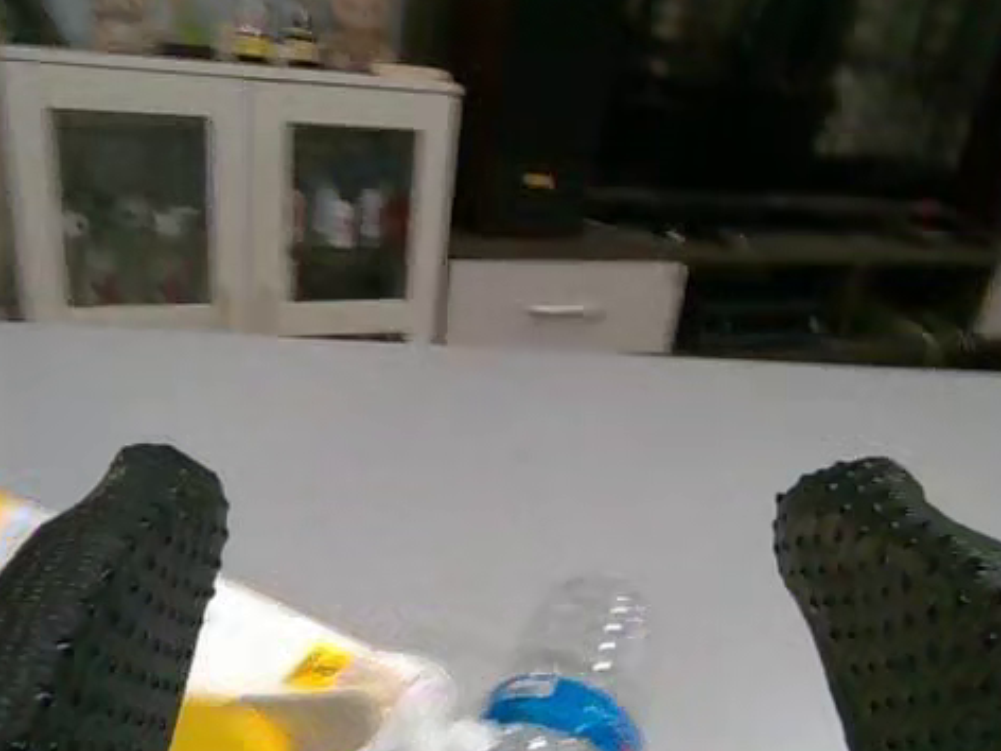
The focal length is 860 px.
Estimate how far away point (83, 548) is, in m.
0.070
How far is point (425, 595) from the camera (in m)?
0.366
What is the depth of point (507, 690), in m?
0.280
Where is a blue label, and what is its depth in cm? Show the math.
Position in the image: (563, 705)
Endpoints: (500, 684), (641, 750)
Span in the image = √((641 − 500)² + (750 − 684)²) = 156 px
Actual span ≈ 4.8 cm
Depth = focal length × actual span ÷ span in the image = 860 × 4.8 ÷ 156 = 26.5 cm
